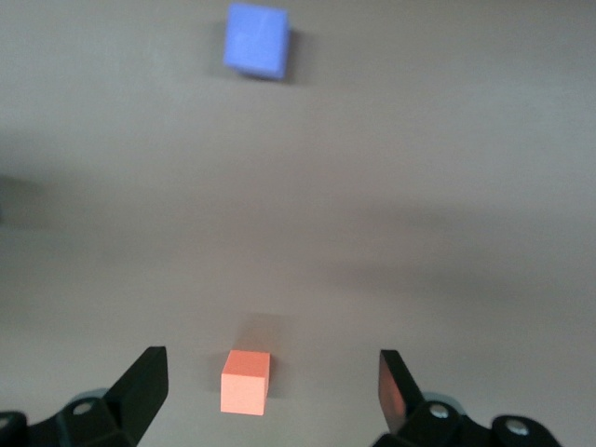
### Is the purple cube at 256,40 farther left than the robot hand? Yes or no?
Yes

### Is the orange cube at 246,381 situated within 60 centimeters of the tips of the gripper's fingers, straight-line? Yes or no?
Yes

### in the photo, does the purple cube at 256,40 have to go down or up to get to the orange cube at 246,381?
down

